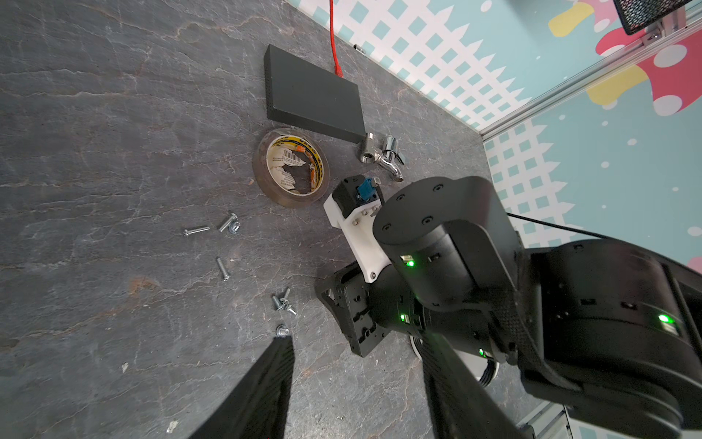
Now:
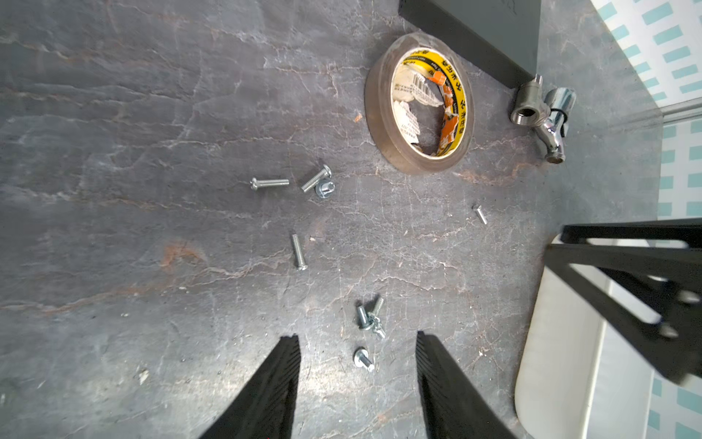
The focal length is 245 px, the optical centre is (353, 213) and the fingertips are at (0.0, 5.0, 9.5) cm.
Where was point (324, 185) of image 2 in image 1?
[234, 226]
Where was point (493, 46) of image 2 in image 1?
[331, 125]
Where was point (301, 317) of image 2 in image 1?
[232, 311]
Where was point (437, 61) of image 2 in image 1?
[296, 140]
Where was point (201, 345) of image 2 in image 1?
[163, 340]
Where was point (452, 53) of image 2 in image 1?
[308, 133]
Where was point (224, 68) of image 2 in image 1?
[157, 171]
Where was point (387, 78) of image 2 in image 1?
[263, 157]
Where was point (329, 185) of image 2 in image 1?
[238, 224]
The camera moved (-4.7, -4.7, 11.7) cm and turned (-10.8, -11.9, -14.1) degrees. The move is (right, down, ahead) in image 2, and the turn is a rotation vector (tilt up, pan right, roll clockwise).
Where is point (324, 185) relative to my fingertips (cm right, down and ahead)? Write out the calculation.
Match in image 1: (234, 226)
Lens distortion: small
Corrected for the turn = (234, 226) rotated by (10.8, 11.9, 14.1) degrees = (296, 159)
Disparity in x = 296 - 324 = -28 px
Pixels from centre = 296 - 353 = -57 px
Depth = (focal length * move right - pixels from centre * move ahead) / disparity = (245 * (-4.7) - (-57) * 11.7) / (-28) = (-1151.5 - (-666.9)) / (-28) = -484.6 / (-28) = 17.3 cm
Right of the camera ~ -2.1 cm
Down from the camera ~ -1.8 cm
Offset = (right, down, depth) - fingertips = (-2.1, -1.8, 17.3) - (0.0, 5.0, 9.5) = (-2.1, -6.8, 7.8) cm
Between the fingers? no
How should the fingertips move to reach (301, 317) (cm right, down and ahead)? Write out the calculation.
Match in image 1: (232, 311)
Lens distortion: small
Corrected for the turn = (232, 311) rotated by (10.8, 11.9, 14.1) degrees = (281, 233)
Disparity in y = 233 - 317 = -84 px
Pixels from centre = 233 - 213 = 20 px
Depth = (focal length * move down - pixels from centre * move ahead) / disparity = (245 * (-4.7) - 20 * 11.7) / (-84) = (-1151.5 - 234) / (-84) = -1385.5 / (-84) = 16.5 cm
Right of the camera ~ -3.5 cm
Down from the camera ~ 6.6 cm
Offset = (right, down, depth) - fingertips = (-3.5, 6.6, 16.5) - (0.0, 5.0, 9.5) = (-3.5, 1.6, 7.0) cm
Between the fingers? no
